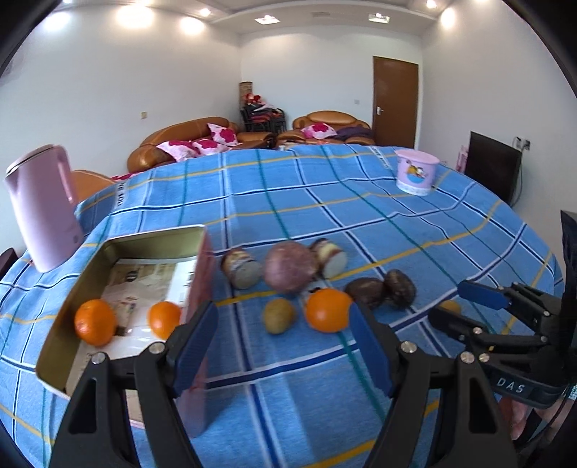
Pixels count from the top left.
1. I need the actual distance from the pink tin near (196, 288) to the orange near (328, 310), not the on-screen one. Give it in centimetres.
10.4 cm.
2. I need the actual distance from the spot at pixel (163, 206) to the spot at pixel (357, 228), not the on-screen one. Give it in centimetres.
33.2 cm.
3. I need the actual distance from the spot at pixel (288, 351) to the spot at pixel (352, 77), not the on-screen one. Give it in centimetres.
447.3 cm.
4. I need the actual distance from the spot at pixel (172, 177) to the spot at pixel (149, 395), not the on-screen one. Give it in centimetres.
43.7 cm.
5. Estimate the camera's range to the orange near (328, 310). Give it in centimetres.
15.9 cm.
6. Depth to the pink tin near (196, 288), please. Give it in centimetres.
16.4 cm.
